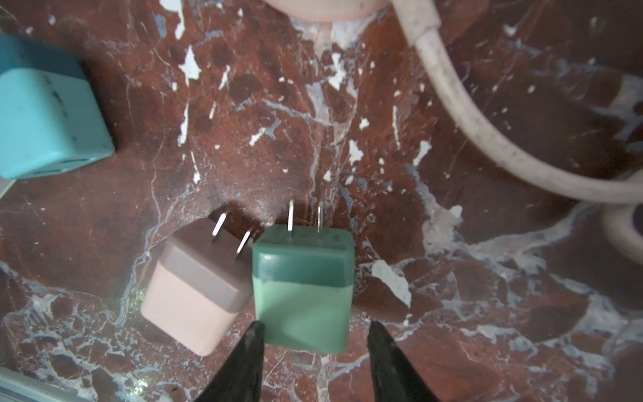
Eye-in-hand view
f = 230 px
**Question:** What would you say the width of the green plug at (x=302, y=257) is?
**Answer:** 0.039 m

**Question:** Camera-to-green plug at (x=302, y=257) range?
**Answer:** 0.086 m

